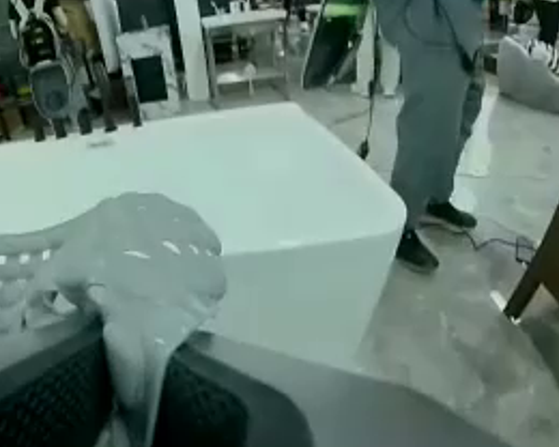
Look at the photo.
Estimate depth: the spot at pixel x=345, y=89. Round it. Reply in plain English.
Looking through the camera, the spot at pixel x=345, y=89 is about 3.3 meters away.
Estimate depth: the spot at pixel x=185, y=52. Round it. Reply in plain English.
Looking through the camera, the spot at pixel x=185, y=52 is about 2.8 meters away.
Estimate depth: the spot at pixel x=235, y=130. Round it. Reply in plain English.
Looking through the camera, the spot at pixel x=235, y=130 is about 1.0 meters away.
Estimate depth: the spot at pixel x=347, y=87. Round it. Reply in plain English.
Looking through the camera, the spot at pixel x=347, y=87 is about 3.4 meters away.
Estimate depth: the spot at pixel x=295, y=196. Round it. Reply in plain English.
Looking through the camera, the spot at pixel x=295, y=196 is about 0.7 meters away.
Estimate depth: the spot at pixel x=319, y=263. Round it. Reply in plain English.
Looking through the camera, the spot at pixel x=319, y=263 is about 0.7 meters away.
Let me know the depth of the spot at pixel x=65, y=52. Round it. Reply in plain English.
The range from the camera to the spot at pixel x=65, y=52 is 1.9 meters.
